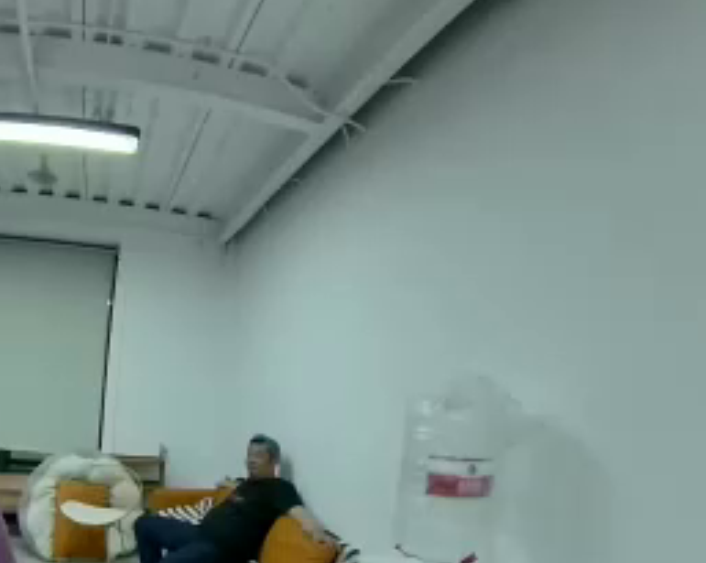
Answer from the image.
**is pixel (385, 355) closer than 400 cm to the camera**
yes

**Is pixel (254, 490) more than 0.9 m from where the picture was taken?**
yes

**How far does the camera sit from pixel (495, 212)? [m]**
approx. 1.487 m

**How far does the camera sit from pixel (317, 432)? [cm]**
approx. 209.8 cm

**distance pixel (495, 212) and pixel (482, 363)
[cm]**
approx. 50.5 cm

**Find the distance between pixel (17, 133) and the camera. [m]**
approx. 1.663 m

